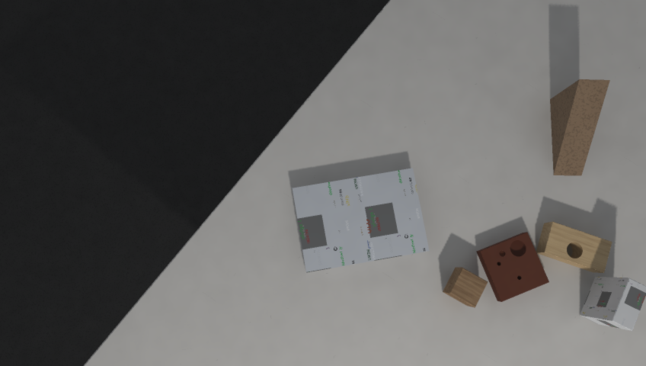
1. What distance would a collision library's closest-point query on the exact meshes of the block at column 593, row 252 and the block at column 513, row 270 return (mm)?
7
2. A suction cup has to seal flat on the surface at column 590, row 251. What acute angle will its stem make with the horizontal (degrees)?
90
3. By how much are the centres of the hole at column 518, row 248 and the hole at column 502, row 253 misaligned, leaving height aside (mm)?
27
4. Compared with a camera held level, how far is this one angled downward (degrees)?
81
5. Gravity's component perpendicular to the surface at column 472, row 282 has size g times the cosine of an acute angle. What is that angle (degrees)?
0
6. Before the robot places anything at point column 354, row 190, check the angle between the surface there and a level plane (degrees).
0
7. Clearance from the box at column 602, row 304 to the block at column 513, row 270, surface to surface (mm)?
73
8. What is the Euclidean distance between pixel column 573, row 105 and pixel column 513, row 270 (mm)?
275
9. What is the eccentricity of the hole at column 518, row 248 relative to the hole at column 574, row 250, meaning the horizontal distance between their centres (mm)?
85
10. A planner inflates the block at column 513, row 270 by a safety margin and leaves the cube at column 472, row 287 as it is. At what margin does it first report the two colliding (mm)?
14
